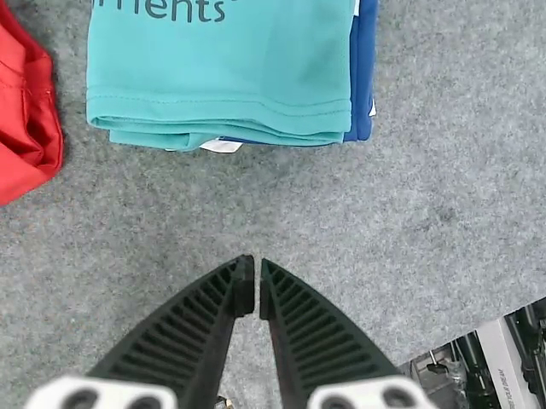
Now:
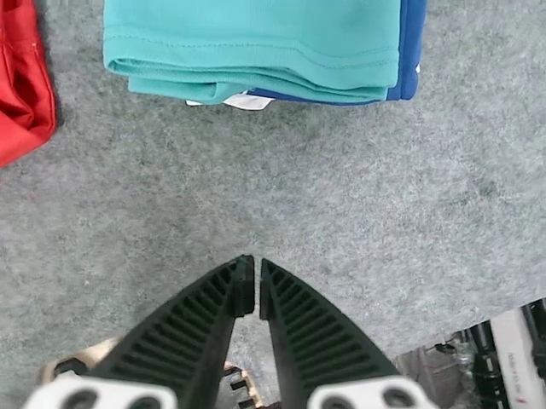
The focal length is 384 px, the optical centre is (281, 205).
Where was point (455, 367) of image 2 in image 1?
[448, 387]
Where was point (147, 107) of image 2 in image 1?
[128, 153]
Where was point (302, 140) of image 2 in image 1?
[273, 177]
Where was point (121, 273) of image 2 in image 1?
[106, 309]
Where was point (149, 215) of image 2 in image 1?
[132, 253]
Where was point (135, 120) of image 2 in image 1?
[117, 165]
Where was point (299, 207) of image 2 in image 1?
[273, 239]
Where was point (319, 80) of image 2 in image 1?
[282, 128]
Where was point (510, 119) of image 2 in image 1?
[462, 152]
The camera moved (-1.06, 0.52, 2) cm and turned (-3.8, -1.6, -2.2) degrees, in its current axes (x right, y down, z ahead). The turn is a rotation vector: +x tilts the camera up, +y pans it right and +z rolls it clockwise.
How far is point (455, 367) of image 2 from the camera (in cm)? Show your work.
Match in image 1: (448, 387)
Lens distortion: small
Without the rotation = (448, 387) rotated by (3.8, 1.6, 2.2) degrees = (449, 365)
Disparity in x = 449 - 455 = -6 px, too small to triangulate
Depth ~ 121.1 cm
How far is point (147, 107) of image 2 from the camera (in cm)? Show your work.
Match in image 1: (128, 153)
Lens distortion: small
Without the rotation = (128, 153) rotated by (3.8, 1.6, 2.2) degrees = (141, 122)
Disparity in y = 122 - 107 = 15 px
Pixels from centre = 122 - 205 = -83 px
Depth = (focal length * move down - pixels from centre * move ahead) / disparity = (384 * 0.52 - (-83) * 2) / 15 = (199.68 - (-166)) / 15 = 365.68 / 15 = 24.4 cm
